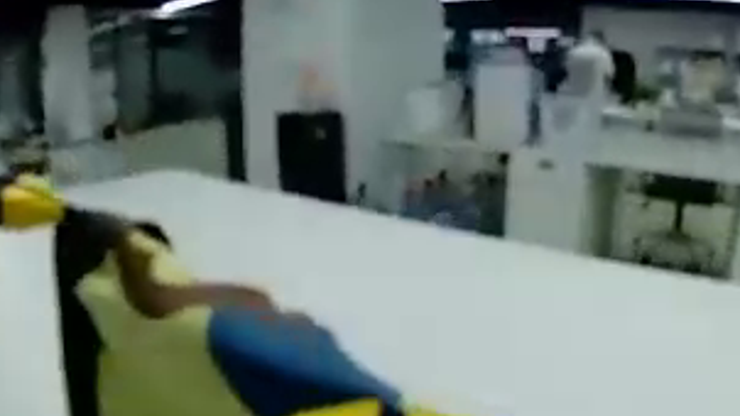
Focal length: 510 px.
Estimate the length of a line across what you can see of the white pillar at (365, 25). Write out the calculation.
Actual span ≈ 137.1 cm
Opposite edges: (243, 25), (442, 25)
Apparent span = 442 − 243 = 199 px
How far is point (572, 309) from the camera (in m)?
0.827
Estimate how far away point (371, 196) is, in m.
3.149
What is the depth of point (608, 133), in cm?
301.0
